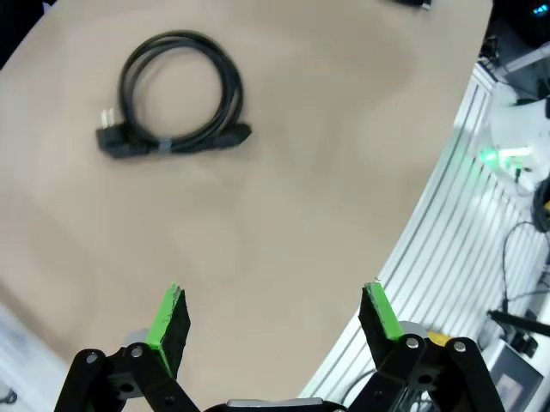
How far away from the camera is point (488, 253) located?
573 mm

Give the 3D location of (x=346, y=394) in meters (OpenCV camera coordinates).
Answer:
(0.137, 0.344, 0.510)

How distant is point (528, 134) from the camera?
1.547 feet

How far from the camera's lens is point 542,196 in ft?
1.949

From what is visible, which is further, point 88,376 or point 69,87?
point 69,87

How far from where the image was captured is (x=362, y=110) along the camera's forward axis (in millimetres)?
369

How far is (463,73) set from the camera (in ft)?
1.317

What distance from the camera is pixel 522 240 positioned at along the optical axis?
1.955 ft

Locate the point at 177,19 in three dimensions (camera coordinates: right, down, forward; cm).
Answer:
(-12.4, -24.8, 33.3)

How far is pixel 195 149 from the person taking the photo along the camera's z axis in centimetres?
32.4

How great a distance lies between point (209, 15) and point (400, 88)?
0.272 m

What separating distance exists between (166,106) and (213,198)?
12.1 cm

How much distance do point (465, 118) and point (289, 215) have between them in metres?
0.501

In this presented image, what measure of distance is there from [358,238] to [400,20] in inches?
13.29

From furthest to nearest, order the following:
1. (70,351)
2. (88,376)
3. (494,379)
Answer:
(494,379), (70,351), (88,376)

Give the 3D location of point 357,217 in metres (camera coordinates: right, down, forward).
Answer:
(0.099, 0.006, 0.364)

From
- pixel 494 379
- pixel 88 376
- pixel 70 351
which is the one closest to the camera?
pixel 88 376

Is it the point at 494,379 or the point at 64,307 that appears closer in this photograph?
the point at 64,307

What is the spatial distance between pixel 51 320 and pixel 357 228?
396 mm

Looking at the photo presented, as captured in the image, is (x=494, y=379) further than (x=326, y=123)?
Yes

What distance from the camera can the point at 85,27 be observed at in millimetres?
312

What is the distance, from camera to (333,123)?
362 millimetres

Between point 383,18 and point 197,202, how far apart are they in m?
0.374
